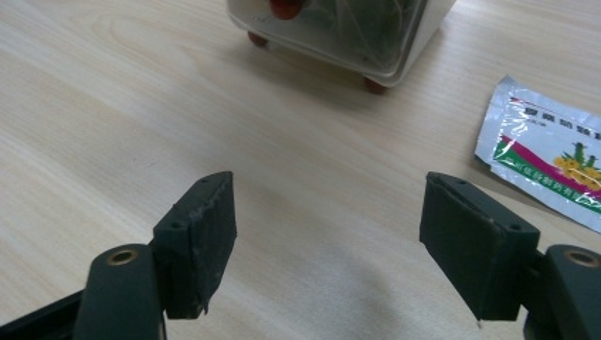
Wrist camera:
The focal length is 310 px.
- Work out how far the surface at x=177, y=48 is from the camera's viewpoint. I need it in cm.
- roughly 21.8 cm
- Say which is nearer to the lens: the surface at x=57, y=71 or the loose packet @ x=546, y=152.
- the loose packet @ x=546, y=152
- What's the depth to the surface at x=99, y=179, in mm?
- roughly 153 mm
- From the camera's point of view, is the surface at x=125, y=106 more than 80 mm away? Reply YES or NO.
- YES
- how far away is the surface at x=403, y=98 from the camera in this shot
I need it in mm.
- roughly 196 mm
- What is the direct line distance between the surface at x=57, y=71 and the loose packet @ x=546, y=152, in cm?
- roughly 29.6 cm
